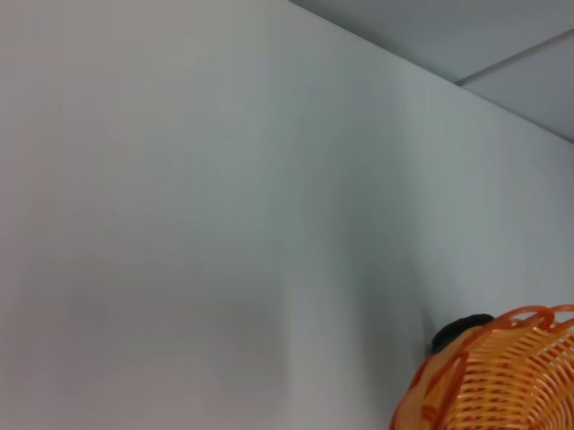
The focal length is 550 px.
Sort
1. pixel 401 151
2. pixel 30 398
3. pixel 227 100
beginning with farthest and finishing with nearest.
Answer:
pixel 401 151
pixel 227 100
pixel 30 398

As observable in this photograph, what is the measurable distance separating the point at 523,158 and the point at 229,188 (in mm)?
330

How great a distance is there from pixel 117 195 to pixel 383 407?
0.689ft

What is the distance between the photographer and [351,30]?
0.41m

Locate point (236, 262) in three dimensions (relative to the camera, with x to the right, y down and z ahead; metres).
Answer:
(-0.028, 0.023, 0.306)

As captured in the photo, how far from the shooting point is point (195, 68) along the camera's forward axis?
1.016 feet

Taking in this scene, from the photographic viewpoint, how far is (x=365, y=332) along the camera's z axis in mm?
351

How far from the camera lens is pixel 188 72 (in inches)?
12.09

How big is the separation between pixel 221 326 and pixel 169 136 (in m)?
0.11

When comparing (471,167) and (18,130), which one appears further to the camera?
(471,167)

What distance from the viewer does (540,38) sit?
0.43 meters

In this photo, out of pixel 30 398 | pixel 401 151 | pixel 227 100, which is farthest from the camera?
pixel 401 151

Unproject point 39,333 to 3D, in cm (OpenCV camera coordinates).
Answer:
(-11.0, 5.0, 24.6)

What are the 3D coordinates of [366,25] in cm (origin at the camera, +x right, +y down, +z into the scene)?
(5.8, -14.4, 40.5)

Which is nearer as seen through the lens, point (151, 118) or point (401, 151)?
point (151, 118)

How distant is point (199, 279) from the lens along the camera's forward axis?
292mm

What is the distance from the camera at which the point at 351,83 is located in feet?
1.25

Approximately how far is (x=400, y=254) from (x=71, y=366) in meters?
0.22

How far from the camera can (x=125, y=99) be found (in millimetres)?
284

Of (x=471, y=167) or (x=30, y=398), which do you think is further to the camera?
(x=471, y=167)

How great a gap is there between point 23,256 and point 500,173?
391mm

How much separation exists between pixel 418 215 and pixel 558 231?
0.21 meters

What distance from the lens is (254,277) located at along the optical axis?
31.1 cm
